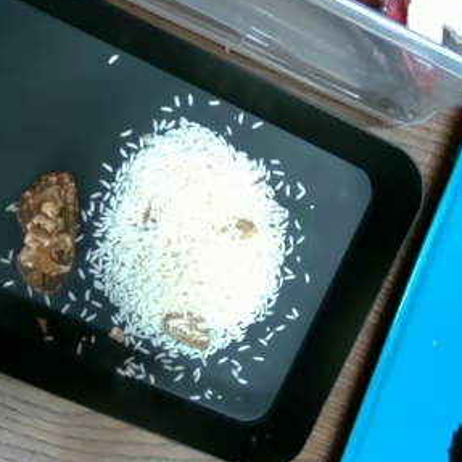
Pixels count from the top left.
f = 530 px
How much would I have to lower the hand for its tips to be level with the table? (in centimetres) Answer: 20.8 centimetres
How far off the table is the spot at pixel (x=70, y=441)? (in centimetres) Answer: 0.0 centimetres
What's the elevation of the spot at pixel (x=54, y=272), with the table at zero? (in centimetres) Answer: 2.2 centimetres
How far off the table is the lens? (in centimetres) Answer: 29.8 centimetres
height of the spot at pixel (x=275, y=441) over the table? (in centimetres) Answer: 1.9 centimetres
